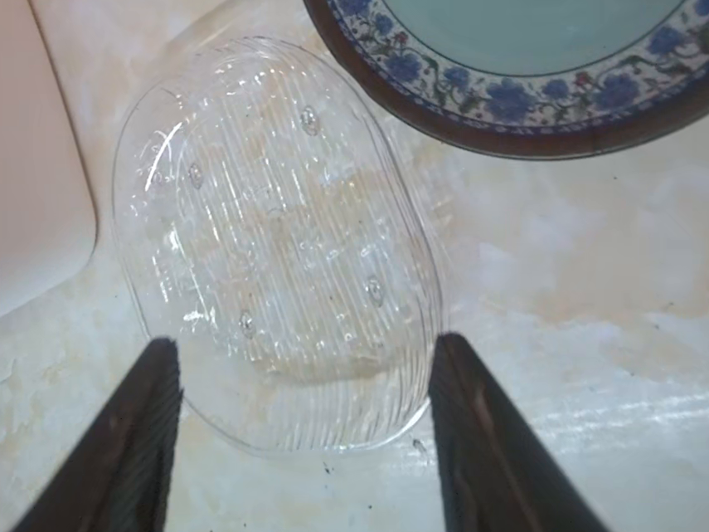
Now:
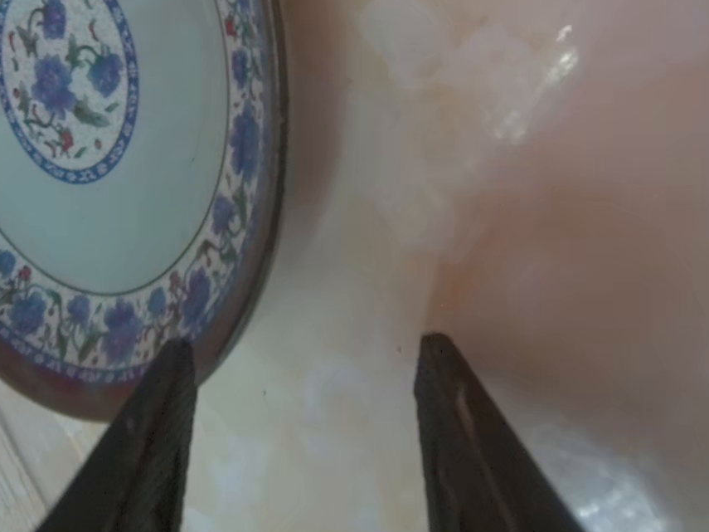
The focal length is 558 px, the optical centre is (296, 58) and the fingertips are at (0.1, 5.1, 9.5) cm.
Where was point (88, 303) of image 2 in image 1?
[467, 75]
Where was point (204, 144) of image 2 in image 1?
out of view
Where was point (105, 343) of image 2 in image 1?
[489, 106]
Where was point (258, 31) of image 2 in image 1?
out of view
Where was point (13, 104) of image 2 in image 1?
out of view
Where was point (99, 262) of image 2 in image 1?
[492, 48]
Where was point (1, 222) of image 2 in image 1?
out of view
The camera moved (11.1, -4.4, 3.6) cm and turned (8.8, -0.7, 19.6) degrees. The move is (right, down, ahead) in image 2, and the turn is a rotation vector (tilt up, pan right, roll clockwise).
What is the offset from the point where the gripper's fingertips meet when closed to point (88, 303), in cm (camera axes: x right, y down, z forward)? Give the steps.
Match in image 1: (467, 75)
Lens distortion: small
Corrected for the turn = (467, 75) rotated by (-8.8, 0.7, -19.6) degrees = (486, 100)
Shift in x = 486 − 88 = 398 px
Pixels from centre = 486 − 296 = 190 px
Depth = (focal length × move right − pixels from centre × move ahead) / shift = (558 × 11.1 − 190 × 3.6) / 398 = (6193.8 − 684) / 398 = 5509.8 / 398 = 13.8 cm
Right of the camera ≈ -5.2 cm
Down from the camera ≈ 5.7 cm
From the fingertips = (right, down, depth) − fingertips = (-5.2, 5.7, 13.8) − (0.1, 5.1, 9.5) = (-5.3, 0.6, 4.3) cm
Between the fingers? no
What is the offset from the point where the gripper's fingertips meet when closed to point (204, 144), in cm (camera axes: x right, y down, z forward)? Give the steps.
Match in image 1: out of view, so can't triangulate
Depth ≈ 11.4 cm
Right of the camera ≈ -1.9 cm
Down from the camera ≈ 1.6 cm
From the fingertips = (right, down, depth) − fingertips = (-1.9, 1.6, 11.4) − (0.1, 5.1, 9.5) = (-2.0, -3.5, 1.9) cm
Between the fingers? no
